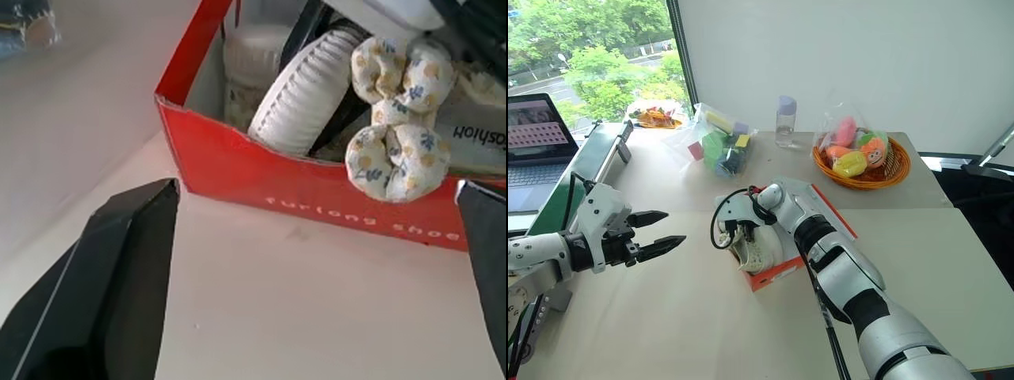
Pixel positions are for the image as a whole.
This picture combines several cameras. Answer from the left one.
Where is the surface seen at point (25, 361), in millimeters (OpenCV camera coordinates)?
(-25, 19, 62)

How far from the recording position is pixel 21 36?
13.90 inches

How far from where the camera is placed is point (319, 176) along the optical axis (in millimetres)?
228

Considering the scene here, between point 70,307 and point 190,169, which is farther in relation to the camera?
point 190,169

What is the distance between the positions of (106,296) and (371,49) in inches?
6.07

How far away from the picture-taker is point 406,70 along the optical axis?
0.192 metres

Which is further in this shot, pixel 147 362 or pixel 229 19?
pixel 229 19

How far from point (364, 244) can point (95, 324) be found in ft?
0.669

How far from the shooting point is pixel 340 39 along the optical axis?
217 mm

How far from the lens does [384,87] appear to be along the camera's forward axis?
0.193 metres

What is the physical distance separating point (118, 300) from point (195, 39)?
21.0 centimetres

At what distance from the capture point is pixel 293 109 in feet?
0.720

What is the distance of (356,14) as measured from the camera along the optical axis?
16.6 centimetres

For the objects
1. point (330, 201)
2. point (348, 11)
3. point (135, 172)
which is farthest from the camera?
point (135, 172)

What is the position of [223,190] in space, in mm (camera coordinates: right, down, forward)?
(-15, 0, 271)

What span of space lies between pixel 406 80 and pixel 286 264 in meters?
0.105

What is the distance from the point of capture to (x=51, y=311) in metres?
0.066
